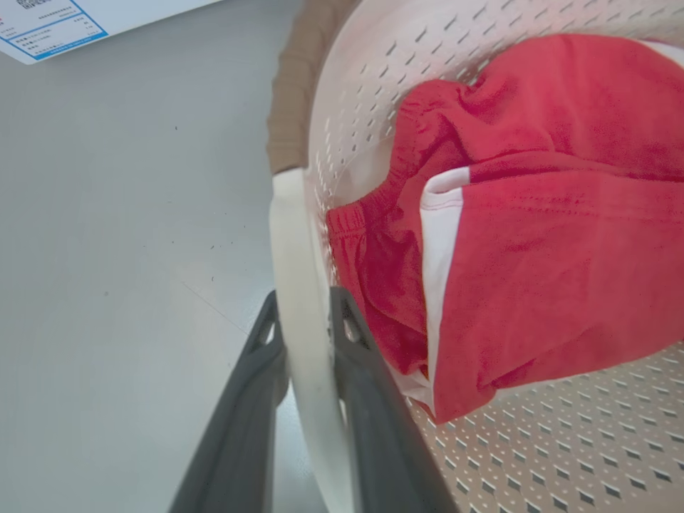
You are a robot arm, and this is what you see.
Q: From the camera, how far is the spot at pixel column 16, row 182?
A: 21.4 cm
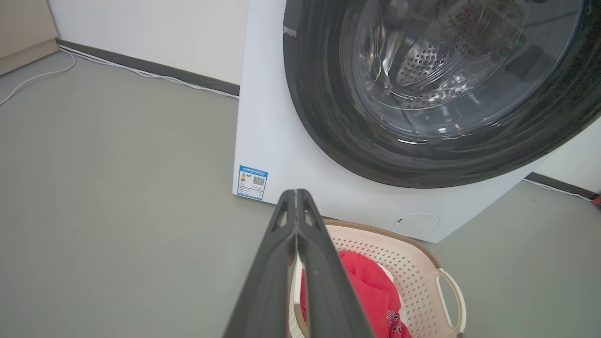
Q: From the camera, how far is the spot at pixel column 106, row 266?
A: 45.3 cm
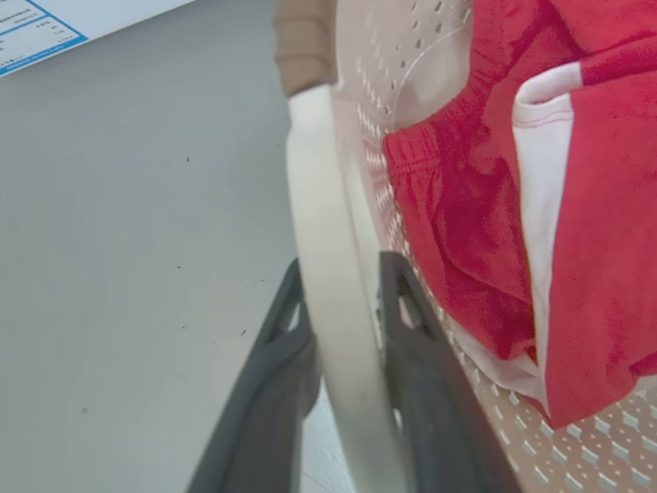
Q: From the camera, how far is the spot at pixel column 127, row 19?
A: 29.1 cm
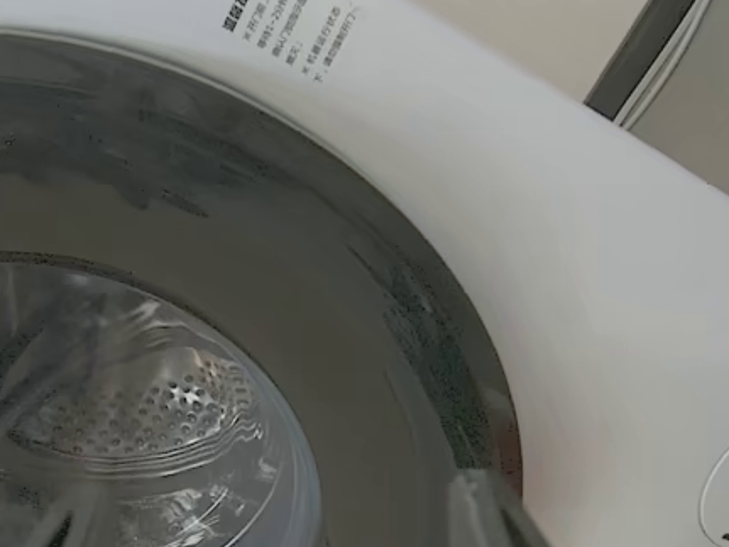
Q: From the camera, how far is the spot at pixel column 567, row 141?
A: 40.9 cm
